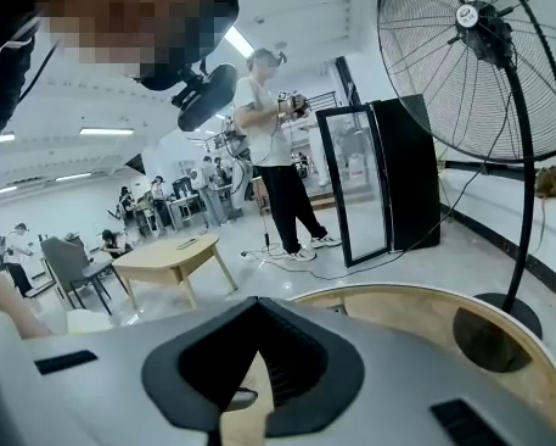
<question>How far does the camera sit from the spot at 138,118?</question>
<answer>The spot at 138,118 sits about 323.0 centimetres away.</answer>
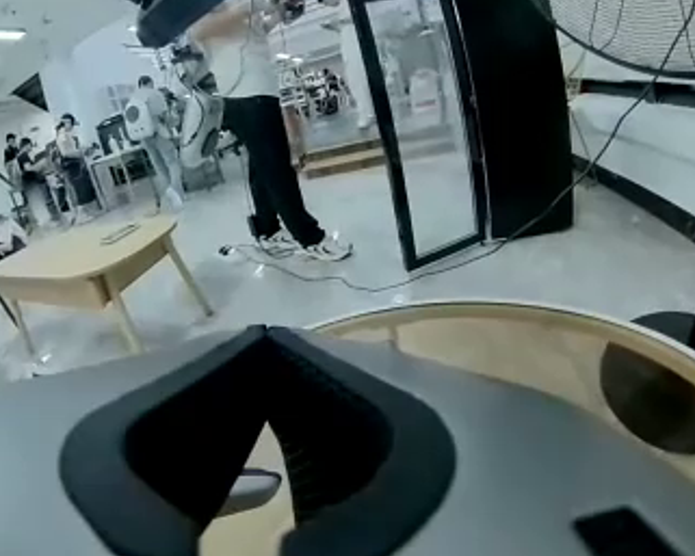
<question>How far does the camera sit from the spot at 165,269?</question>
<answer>The spot at 165,269 sits about 191.4 centimetres away.</answer>
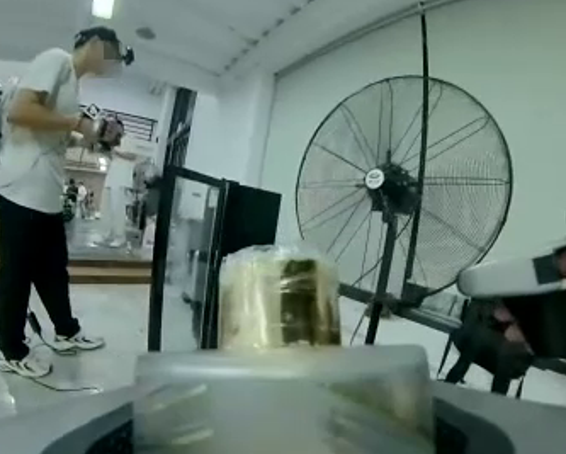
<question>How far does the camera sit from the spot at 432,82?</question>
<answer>The spot at 432,82 sits about 70.4 centimetres away.</answer>
